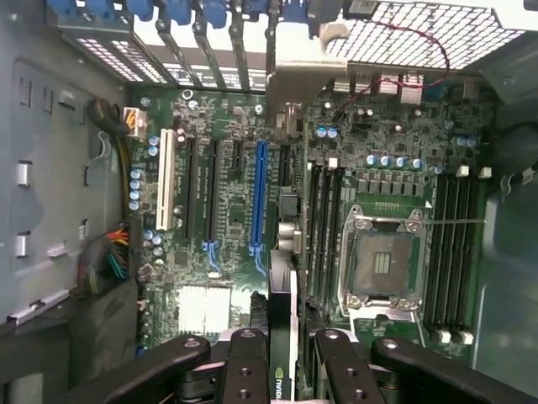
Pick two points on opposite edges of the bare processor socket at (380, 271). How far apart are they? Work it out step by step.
Actual size ~ 8.2 cm
Endpoints: (378, 306), (384, 216)
Apparent size = sqrt((384 - 378)**2 + (306 - 216)**2) = 90 px
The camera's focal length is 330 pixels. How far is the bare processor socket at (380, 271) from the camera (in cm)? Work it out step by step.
Distance = focal length * actual size / apparent size = 330 * 8.2 / 90 = 30.1 cm
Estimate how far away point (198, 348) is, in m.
0.096
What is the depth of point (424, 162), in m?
0.296
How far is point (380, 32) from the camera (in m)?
0.203
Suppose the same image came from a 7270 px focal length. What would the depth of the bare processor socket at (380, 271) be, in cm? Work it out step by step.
Distance = focal length * actual size / apparent size = 7270 * 8.2 / 90 = 662.4 cm
